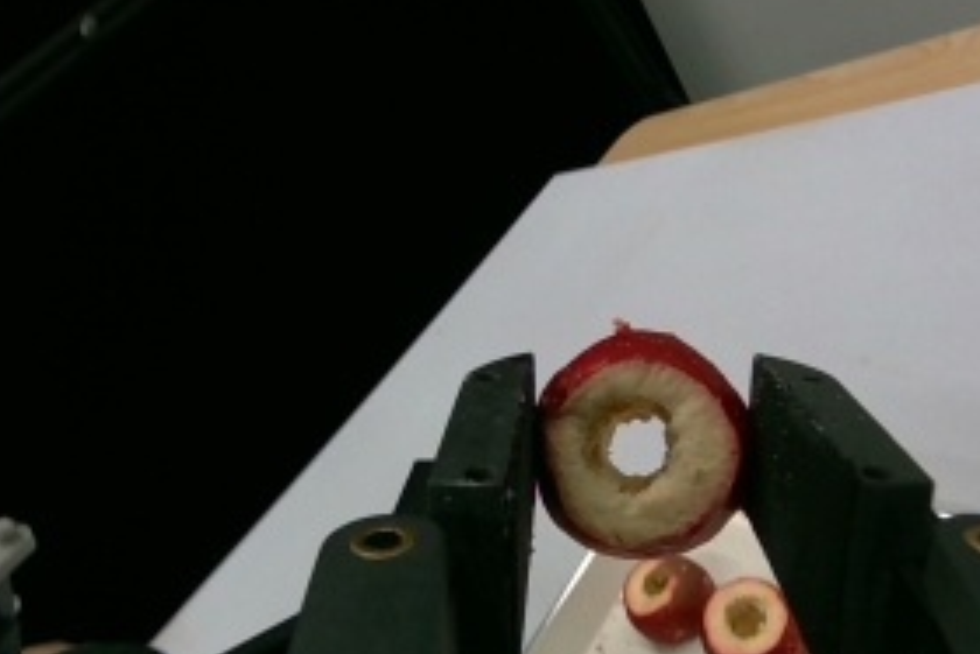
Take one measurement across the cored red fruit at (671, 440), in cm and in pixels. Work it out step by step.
Physical span ≈ 2.2 cm
Endpoints: (544, 440), (740, 440)
Span in pixels = 740 − 544 = 196 px
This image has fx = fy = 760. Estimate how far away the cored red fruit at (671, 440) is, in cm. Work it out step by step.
Depth = focal length × physical span ÷ span in pixels = 760 × 2.2 ÷ 196 = 8.5 cm
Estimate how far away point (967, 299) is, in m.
0.273
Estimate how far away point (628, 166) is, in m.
0.577
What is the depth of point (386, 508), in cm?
43.9
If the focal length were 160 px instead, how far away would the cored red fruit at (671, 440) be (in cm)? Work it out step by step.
Depth = focal length × physical span ÷ span in pixels = 160 × 2.2 ÷ 196 = 1.8 cm
